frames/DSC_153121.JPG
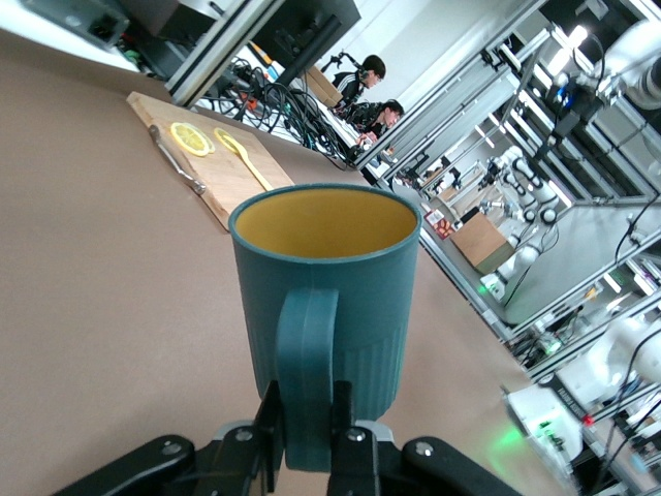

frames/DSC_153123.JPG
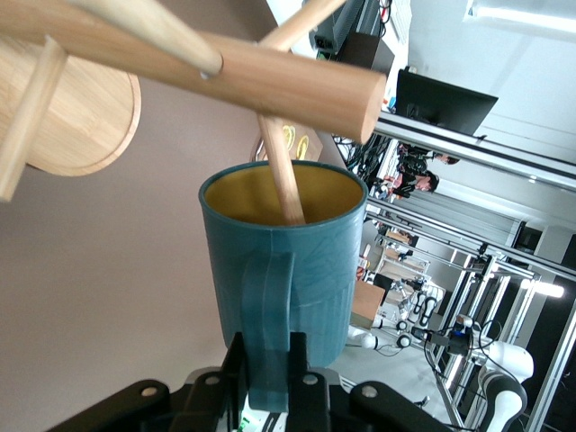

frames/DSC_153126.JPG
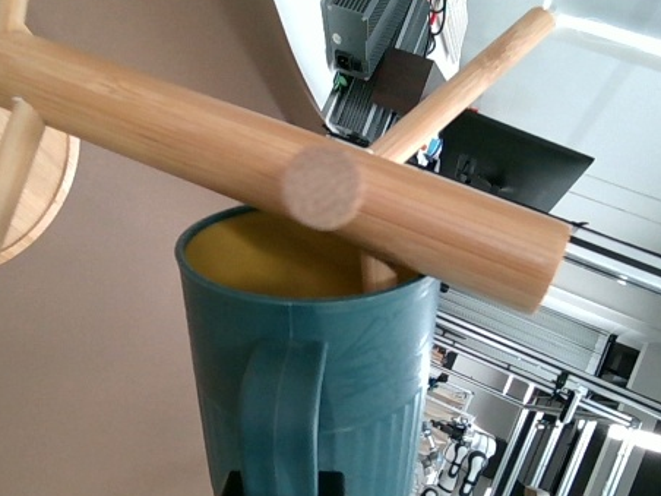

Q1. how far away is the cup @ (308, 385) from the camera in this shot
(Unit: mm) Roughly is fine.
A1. Close to 123 mm.

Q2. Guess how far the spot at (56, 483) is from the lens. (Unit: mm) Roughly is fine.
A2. Somewhere near 505 mm.

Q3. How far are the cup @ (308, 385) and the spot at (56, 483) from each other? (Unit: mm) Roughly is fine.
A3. They're about 495 mm apart.

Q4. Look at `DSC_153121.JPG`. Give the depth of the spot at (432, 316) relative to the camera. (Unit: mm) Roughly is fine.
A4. Close to 1059 mm.

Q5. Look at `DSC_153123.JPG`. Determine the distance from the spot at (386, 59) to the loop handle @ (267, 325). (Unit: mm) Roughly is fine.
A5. My estimate is 905 mm.

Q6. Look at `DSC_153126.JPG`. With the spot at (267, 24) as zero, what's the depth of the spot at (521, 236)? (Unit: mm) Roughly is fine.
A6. -437 mm, approximately.

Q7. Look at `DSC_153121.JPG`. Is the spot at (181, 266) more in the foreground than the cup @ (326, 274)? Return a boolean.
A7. false

